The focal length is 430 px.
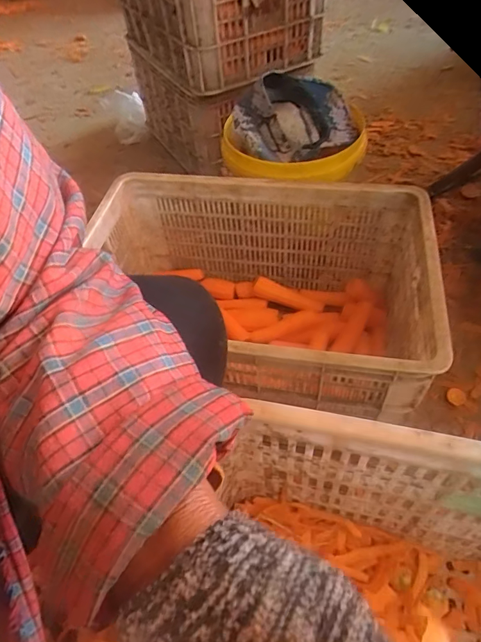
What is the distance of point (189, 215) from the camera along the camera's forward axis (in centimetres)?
75.1

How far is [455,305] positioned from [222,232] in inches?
18.25

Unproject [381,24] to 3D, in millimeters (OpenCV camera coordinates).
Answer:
(414, -870, 1267)

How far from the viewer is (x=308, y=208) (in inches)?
27.29

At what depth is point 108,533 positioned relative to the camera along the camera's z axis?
162 mm

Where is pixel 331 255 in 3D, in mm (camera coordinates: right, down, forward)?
(163, -117, 769)

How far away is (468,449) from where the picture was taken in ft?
1.189

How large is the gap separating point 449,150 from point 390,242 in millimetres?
504

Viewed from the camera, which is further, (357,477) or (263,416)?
(357,477)

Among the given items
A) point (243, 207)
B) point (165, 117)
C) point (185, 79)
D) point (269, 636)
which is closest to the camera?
point (269, 636)

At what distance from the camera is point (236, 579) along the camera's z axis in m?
0.146

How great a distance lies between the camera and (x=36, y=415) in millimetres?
182

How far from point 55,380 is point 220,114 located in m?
0.861

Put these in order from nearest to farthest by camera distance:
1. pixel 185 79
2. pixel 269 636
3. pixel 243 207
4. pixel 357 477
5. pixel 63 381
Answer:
pixel 269 636, pixel 63 381, pixel 357 477, pixel 243 207, pixel 185 79

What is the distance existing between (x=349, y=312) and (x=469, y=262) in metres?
0.295

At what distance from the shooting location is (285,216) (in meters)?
0.713

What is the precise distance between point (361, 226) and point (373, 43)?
3.192ft

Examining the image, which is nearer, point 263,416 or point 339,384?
point 263,416

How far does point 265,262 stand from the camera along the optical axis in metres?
0.810

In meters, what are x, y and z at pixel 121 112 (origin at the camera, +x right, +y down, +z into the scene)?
(-0.340, -0.597, 1.232)

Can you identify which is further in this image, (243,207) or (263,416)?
(243,207)

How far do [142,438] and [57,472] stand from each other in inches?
1.41

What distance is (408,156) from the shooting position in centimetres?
103.8
